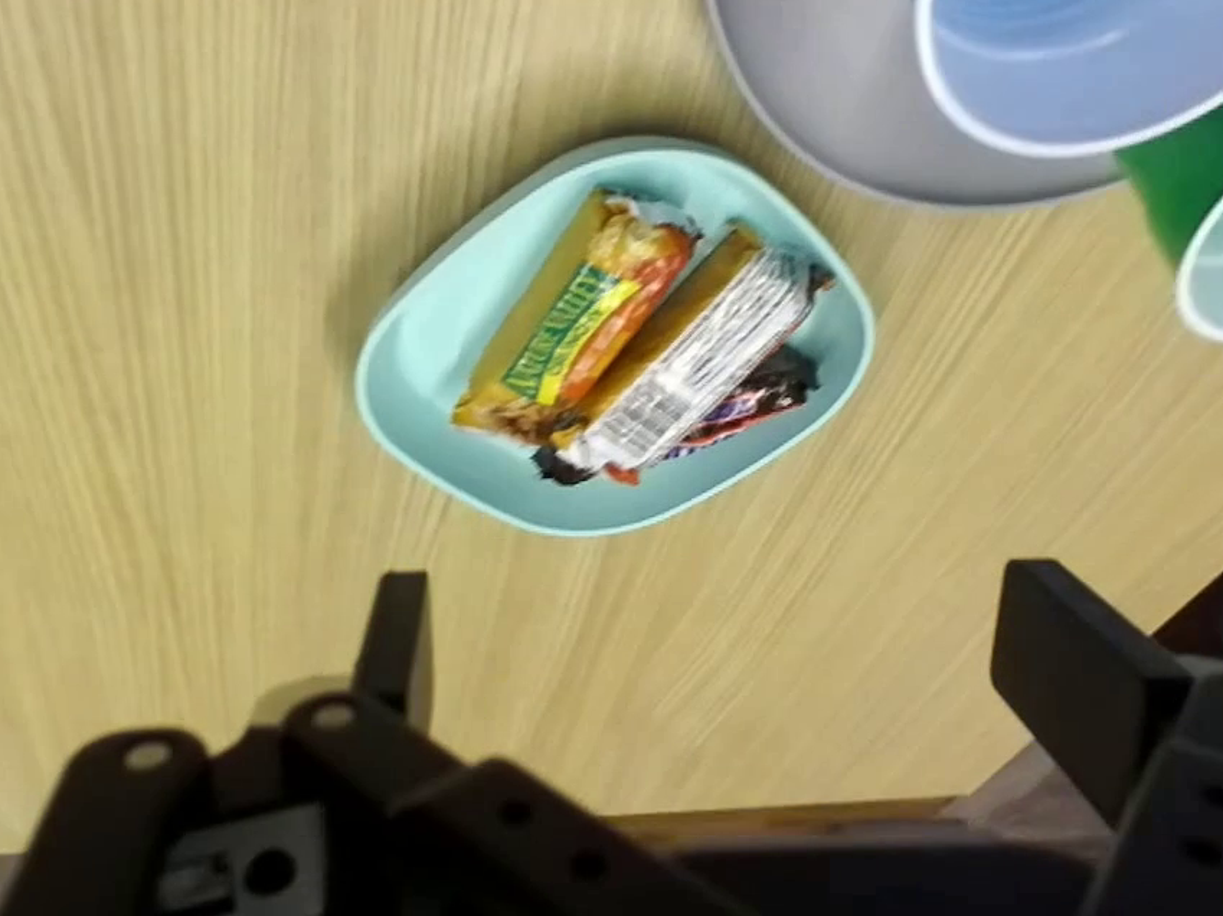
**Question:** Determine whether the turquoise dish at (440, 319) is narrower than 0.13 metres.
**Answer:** no

